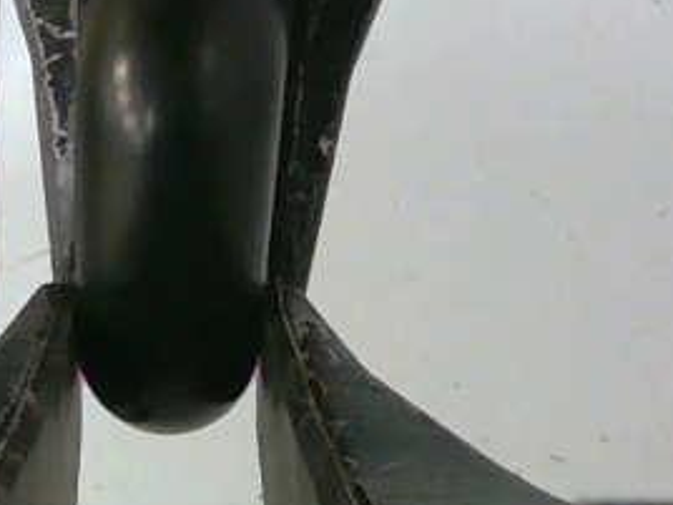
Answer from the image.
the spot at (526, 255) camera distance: 42 cm
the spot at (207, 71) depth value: 11 cm
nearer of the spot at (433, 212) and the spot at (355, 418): The spot at (355, 418)
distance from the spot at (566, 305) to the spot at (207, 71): 32 cm
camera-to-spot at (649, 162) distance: 43 cm
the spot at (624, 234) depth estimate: 42 cm
